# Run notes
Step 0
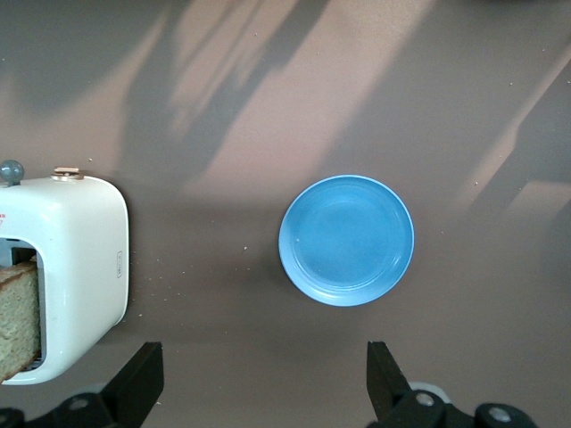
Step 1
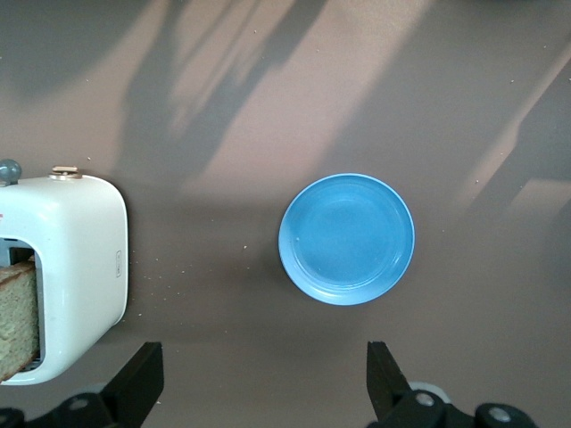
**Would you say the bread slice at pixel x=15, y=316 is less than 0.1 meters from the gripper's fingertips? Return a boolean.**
false

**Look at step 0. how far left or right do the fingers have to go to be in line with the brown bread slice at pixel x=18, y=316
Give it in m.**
0.267 to the left

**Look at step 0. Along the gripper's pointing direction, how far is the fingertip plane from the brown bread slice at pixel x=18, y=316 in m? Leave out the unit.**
0.183

